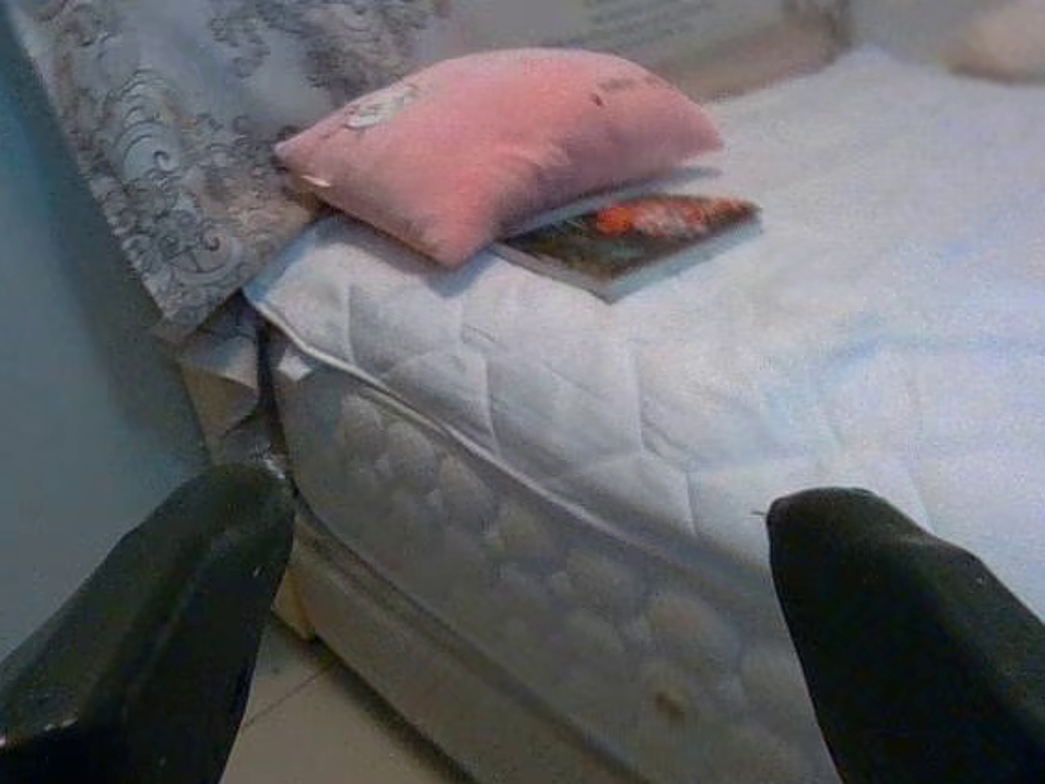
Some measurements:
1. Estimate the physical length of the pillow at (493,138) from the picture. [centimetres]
34.2
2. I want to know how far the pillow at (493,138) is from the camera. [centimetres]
67.0
